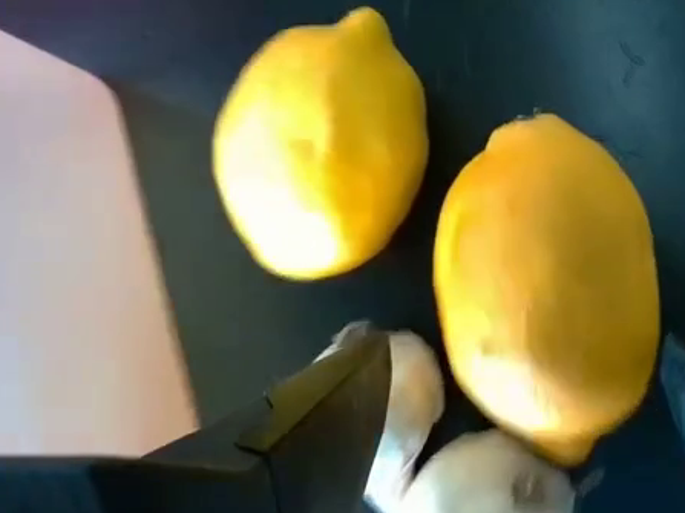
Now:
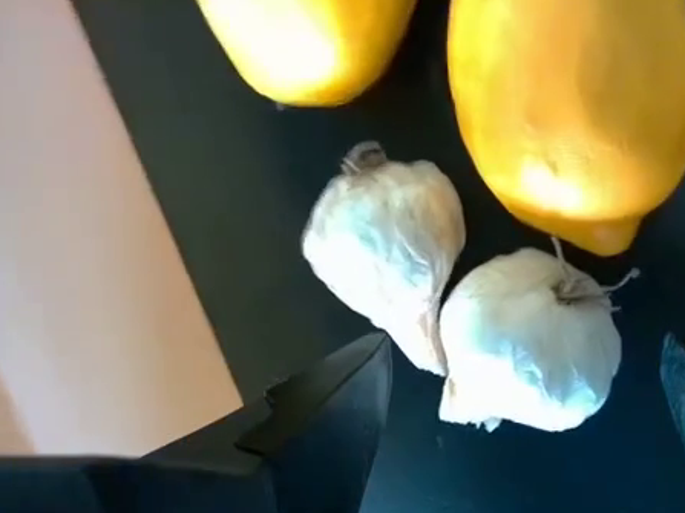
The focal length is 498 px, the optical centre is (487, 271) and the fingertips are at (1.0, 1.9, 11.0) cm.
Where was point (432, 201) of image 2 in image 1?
[411, 380]
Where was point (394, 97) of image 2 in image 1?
[392, 258]
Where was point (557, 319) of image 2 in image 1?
out of view
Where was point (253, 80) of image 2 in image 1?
[263, 262]
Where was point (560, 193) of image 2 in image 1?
[519, 411]
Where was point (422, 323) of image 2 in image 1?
[392, 489]
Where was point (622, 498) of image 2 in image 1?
out of view
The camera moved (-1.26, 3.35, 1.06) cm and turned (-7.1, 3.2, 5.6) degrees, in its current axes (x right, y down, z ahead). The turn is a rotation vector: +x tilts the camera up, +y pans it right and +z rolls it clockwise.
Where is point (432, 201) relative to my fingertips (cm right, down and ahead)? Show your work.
Same point in image 1: (411, 380)
Lens distortion: small
Corrected for the turn = (411, 380) rotated by (7.1, -3.2, -5.6) degrees = (392, 326)
Shift in y = 326 - 201 = 125 px
Pixels from centre = 326 - 271 = 55 px
Depth = (focal length · move down - pixels from centre · move ahead) / shift = (498 · 3.35 - 55 · 1.06) / 125 = (1668.3 - 58.3) / 125 = 1610 / 125 = 12.9 cm
Right of the camera = (x - centre x) · depth / focal length = (432 - 487) · 12.9 / 498 = -1.4 cm
Down from the camera = (y - centre y) · depth / focal length = (201 - 271) · 12.9 / 498 = -1.8 cm
From the fingertips = (right, down, depth) - fingertips = (-1.4, -1.8, 12.9) - (1.0, 1.9, 11.0) = (-2.4, -3.7, 1.9) cm
Between the fingers? no
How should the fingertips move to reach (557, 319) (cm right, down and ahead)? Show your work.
Same point in image 1: out of view, so can't triangulate
Estimated depth ≈ 11.9 cm
Right of the camera = (x - centre x) · depth / focal length = (557 - 487) · 11.9 / 498 = 1.7 cm
Down from the camera = (y - centre y) · depth / focal length = (319 - 271) · 11.9 / 498 = 1.1 cm
From the fingertips = (right, down, depth) - fingertips = (1.7, 1.1, 11.9) - (1.0, 1.9, 11.0) = (0.7, -0.8, 0.9) cm
Between the fingers? maybe
